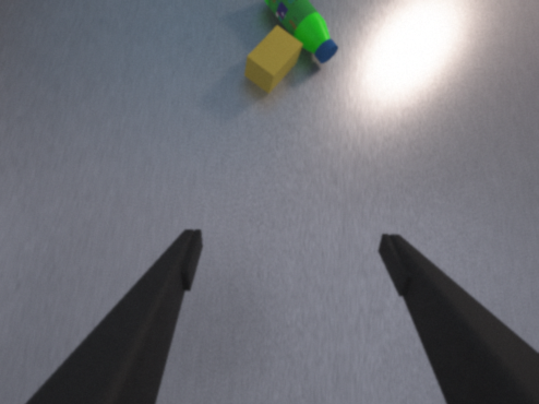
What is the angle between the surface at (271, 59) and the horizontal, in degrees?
0
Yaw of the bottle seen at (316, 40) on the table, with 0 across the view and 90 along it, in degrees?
54
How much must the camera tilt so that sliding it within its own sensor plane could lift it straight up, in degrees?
71
